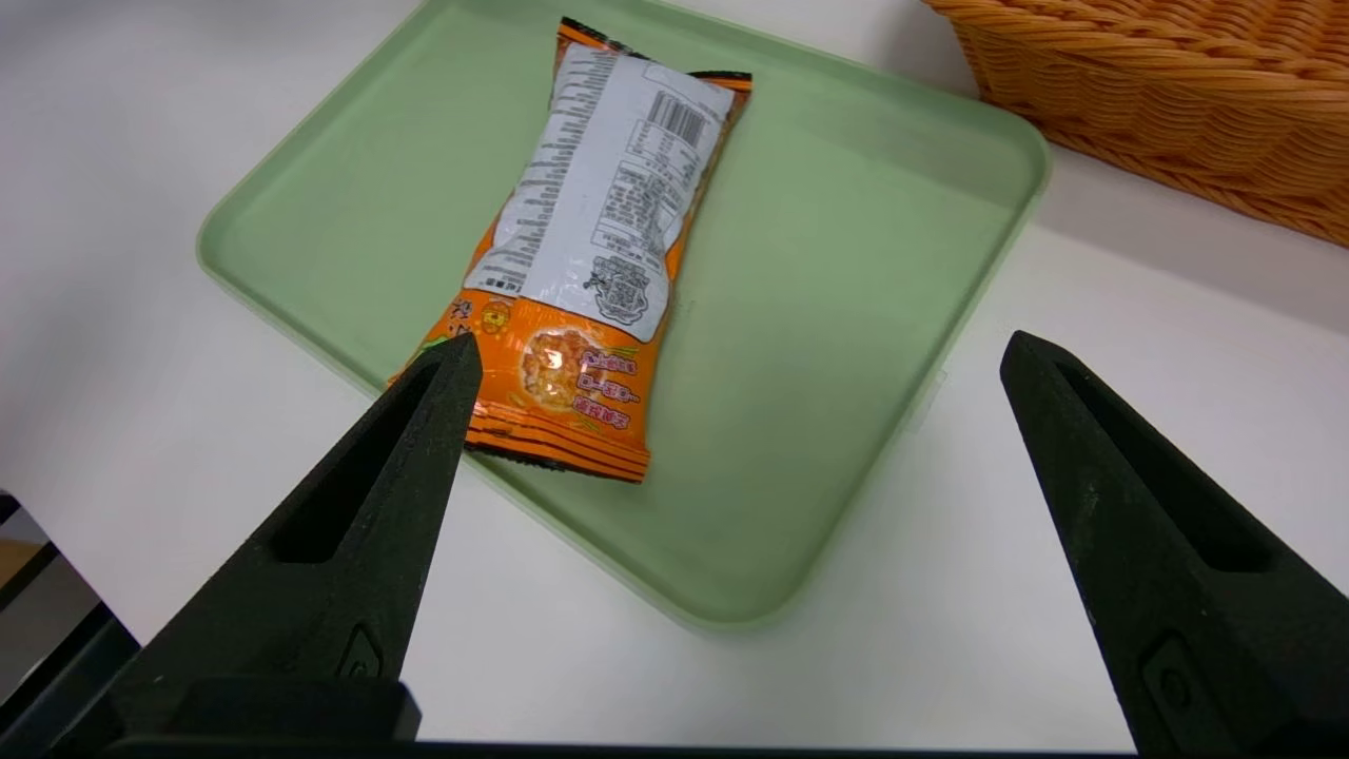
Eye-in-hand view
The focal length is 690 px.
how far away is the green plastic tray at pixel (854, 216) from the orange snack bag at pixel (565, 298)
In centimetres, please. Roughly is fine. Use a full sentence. Measured in 3D, the distance from the orange snack bag at pixel (565, 298) to the green plastic tray at pixel (854, 216) is 14 centimeters.
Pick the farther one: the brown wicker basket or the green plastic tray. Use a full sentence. Between the brown wicker basket and the green plastic tray, the greater distance from the camera belongs to the green plastic tray.
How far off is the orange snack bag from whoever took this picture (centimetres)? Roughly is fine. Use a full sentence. The camera sees the orange snack bag at a depth of 27 centimeters.
